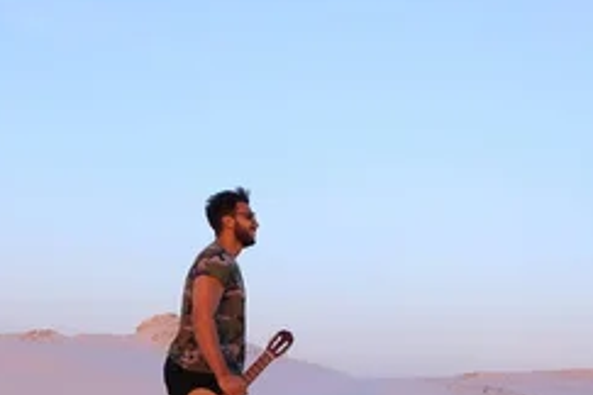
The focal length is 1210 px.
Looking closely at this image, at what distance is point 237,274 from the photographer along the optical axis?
23.6 feet

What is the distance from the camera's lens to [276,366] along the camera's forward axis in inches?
640

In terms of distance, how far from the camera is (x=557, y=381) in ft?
69.8

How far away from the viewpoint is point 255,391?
13.9m

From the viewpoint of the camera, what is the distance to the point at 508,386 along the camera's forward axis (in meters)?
19.8

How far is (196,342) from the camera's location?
23.1 feet
